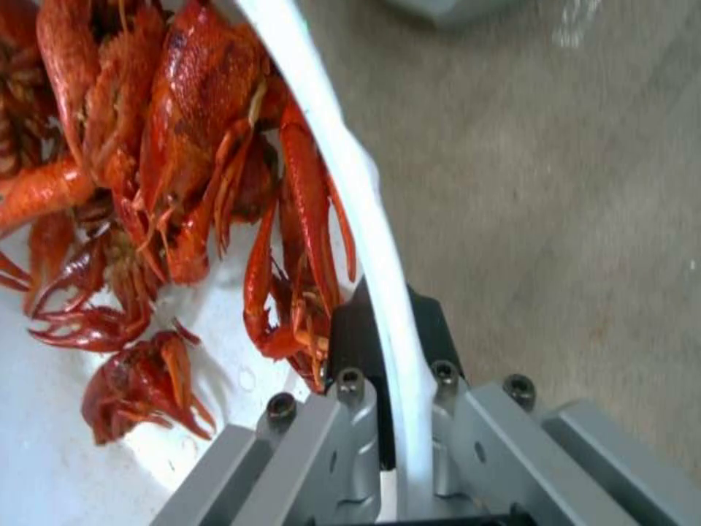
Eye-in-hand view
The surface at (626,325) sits 63.2 centimeters from the camera.
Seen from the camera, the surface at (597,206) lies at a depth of 61.5 centimeters.
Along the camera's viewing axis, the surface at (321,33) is 68.1 centimeters out.
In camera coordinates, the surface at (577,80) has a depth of 60.1 centimeters.
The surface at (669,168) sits 59.2 centimeters from the camera.
